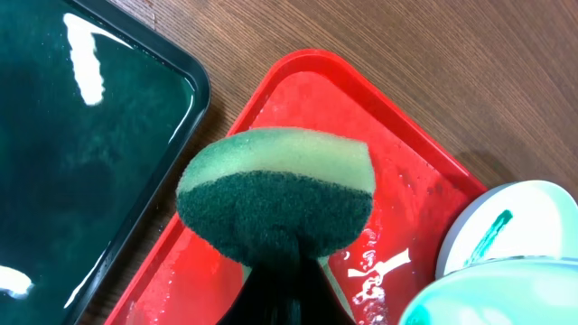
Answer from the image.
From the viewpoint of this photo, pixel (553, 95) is 0.349 meters away.
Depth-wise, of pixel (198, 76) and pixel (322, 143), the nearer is pixel (322, 143).
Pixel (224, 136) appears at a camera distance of 0.227 meters.
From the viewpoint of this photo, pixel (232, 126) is 0.215 meters away.
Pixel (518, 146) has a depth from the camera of 0.338 meters.
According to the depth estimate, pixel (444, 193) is 0.303 meters from the camera.
